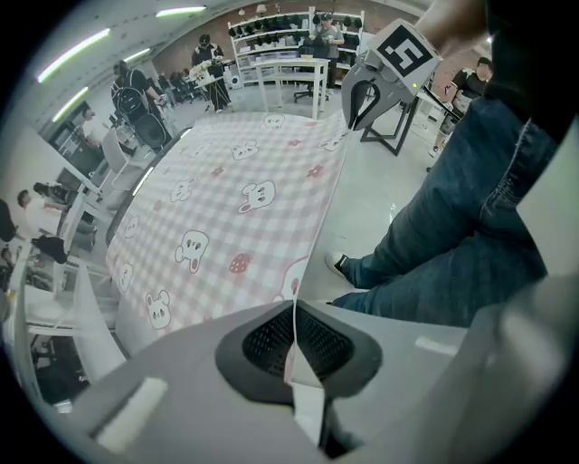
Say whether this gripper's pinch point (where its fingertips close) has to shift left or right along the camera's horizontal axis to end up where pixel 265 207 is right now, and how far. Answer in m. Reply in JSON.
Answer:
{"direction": "left", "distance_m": 0.056}

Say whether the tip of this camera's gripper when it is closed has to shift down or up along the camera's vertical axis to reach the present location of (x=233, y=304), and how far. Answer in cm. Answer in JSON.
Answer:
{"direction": "down", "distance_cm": 5.1}

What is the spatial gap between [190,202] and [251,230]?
0.188m

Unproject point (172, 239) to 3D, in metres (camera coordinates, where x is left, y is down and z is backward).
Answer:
(0.260, 0.013, -0.244)

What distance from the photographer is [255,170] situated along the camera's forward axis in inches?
11.63

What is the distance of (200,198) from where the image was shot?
0.920 feet

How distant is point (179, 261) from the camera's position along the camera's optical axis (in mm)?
224

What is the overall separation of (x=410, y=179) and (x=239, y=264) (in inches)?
67.01

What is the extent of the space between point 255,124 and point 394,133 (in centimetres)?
198.4

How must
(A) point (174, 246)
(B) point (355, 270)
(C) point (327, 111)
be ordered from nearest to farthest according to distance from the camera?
(A) point (174, 246)
(B) point (355, 270)
(C) point (327, 111)

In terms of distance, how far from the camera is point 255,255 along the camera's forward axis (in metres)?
0.213

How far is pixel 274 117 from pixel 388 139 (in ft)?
5.962

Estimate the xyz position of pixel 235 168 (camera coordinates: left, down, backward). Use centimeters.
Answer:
(13.8, -16.3, -30.7)

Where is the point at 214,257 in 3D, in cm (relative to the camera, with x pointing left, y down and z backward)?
(13.4, 4.2, -22.0)

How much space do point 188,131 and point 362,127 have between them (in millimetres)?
674

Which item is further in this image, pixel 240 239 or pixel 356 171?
pixel 356 171

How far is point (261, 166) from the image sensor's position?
299 millimetres

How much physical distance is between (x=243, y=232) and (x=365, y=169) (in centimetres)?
136.6

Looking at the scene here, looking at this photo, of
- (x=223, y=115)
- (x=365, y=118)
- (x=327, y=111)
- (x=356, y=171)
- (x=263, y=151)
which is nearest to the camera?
(x=365, y=118)

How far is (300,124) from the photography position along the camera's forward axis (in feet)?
1.168

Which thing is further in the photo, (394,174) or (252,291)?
(394,174)

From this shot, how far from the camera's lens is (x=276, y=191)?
10.38 inches

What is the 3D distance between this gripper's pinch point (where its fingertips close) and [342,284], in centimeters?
82.3

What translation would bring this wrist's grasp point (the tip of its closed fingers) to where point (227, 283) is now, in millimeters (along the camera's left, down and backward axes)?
(109, 25, -88)

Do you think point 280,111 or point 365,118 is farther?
point 280,111

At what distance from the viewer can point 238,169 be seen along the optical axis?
0.996 ft

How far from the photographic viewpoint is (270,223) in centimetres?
23.4
